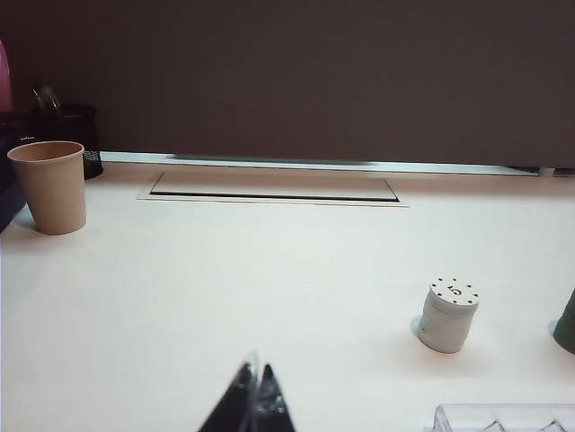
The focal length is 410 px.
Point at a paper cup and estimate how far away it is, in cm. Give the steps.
Pixel: (51, 186)
Opposite edges: (48, 141), (48, 234)
Apparent size = 234 − 141 = 93 px
Physical size ≈ 11.1 cm
Depth = focal length × physical size ÷ apparent size = 410 × 11.1 ÷ 93 = 48.9 cm
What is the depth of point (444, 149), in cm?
71.8
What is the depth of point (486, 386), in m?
0.31
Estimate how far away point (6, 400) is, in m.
0.27
